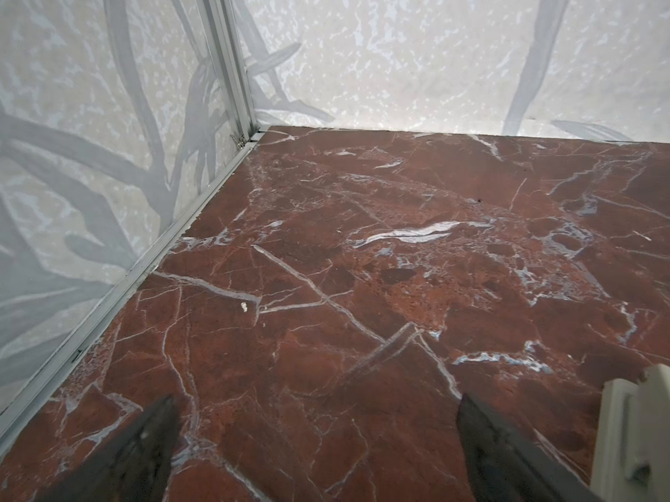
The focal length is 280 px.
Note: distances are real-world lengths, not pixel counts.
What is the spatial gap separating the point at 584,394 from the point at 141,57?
459 mm

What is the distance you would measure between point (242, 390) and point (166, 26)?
379mm

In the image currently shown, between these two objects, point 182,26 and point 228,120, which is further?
point 228,120

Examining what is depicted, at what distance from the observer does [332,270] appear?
0.23m

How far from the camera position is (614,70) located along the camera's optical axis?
1.092ft

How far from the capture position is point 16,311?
0.22 m

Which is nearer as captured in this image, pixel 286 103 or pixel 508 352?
pixel 508 352

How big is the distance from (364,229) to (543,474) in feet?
0.69

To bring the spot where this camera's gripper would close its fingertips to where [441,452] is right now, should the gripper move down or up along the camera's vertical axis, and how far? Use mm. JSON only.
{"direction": "down", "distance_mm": 48}

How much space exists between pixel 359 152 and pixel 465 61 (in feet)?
0.54

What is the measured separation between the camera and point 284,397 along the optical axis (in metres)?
0.17

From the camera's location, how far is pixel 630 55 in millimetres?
321

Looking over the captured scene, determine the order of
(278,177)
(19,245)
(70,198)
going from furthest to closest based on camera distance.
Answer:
(278,177) > (70,198) > (19,245)

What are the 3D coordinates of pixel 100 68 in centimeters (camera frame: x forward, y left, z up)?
(25.3, 22.3, 16.2)

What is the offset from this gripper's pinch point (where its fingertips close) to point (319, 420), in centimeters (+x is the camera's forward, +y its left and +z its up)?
(6.8, 0.3, -4.0)

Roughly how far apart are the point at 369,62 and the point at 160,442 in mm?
426

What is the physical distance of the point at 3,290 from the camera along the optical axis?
206 mm

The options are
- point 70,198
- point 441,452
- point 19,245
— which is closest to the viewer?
point 441,452

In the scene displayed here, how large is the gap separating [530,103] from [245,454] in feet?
1.50

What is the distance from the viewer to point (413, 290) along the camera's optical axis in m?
0.22

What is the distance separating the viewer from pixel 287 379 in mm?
178

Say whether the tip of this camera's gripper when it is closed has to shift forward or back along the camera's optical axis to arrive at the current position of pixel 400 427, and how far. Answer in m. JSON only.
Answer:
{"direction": "forward", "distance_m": 0.065}

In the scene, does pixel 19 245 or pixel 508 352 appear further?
pixel 19 245

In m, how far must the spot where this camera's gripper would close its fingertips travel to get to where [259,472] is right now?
0.09

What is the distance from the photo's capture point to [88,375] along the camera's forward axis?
0.18m

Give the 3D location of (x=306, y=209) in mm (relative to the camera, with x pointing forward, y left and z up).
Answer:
(289, 30, 40)

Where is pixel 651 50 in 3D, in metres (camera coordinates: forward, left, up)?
(0.316, -0.330, 0.196)
